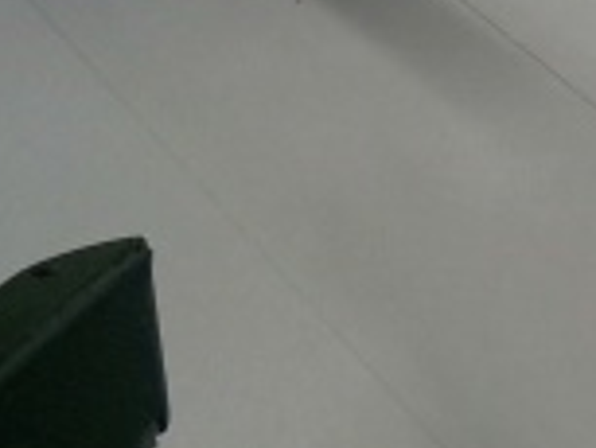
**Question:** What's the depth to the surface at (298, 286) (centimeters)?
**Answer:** 21.8 cm

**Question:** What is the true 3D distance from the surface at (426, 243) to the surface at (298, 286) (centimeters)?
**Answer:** 3.4 cm

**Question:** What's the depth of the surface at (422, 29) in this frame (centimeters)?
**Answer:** 24.5 cm

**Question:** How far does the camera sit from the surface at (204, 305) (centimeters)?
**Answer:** 22.1 cm

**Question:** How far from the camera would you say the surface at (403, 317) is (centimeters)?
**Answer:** 20.7 cm

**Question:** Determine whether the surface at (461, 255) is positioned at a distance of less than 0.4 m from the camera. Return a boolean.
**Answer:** true

